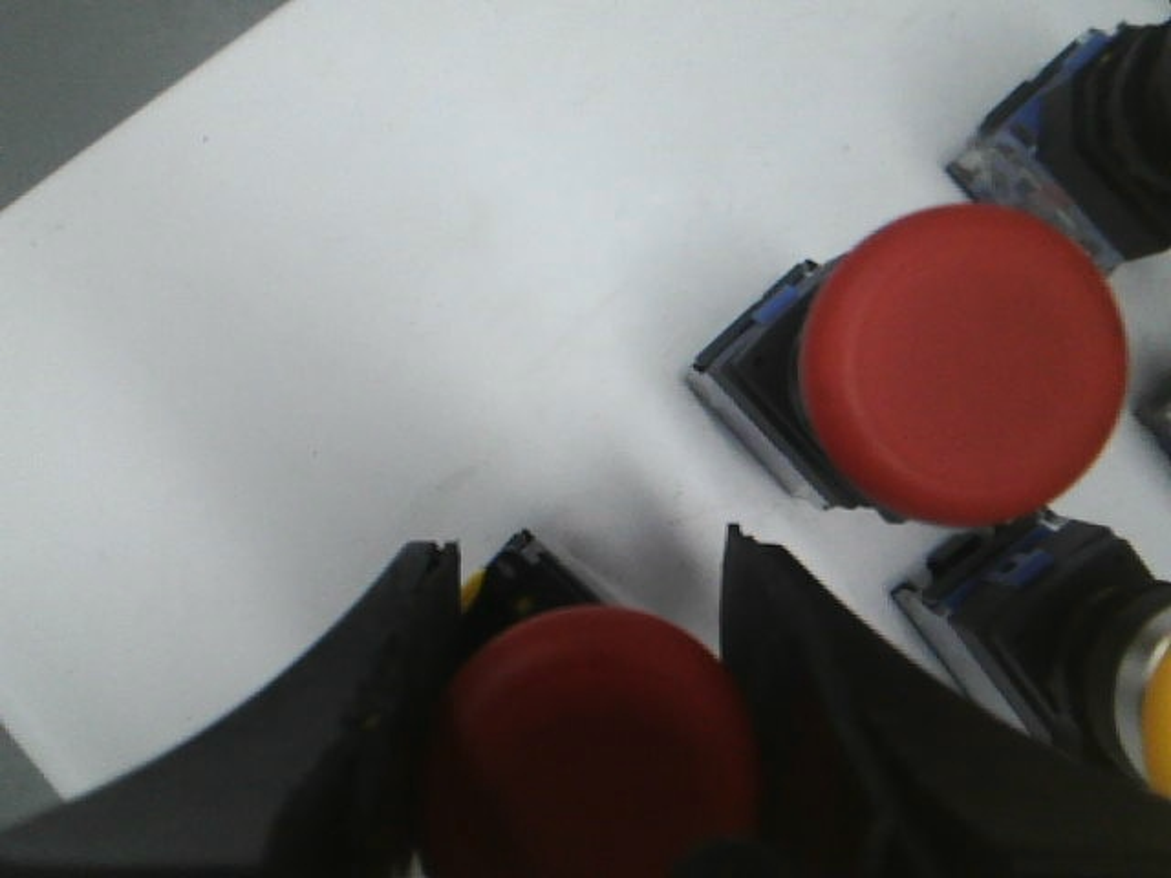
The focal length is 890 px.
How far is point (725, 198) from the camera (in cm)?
18.1
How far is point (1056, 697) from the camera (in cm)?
13.8
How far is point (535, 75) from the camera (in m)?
0.180
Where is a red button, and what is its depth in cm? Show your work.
Location: (965, 342)
Opposite edges: (800, 364), (1126, 364)
Size in the image = 1126 - 800 = 326 px
Actual size ≈ 3.8 cm
Distance = focal length · actual size / size in the image = 890 · 3.8 / 326 = 10.4 cm
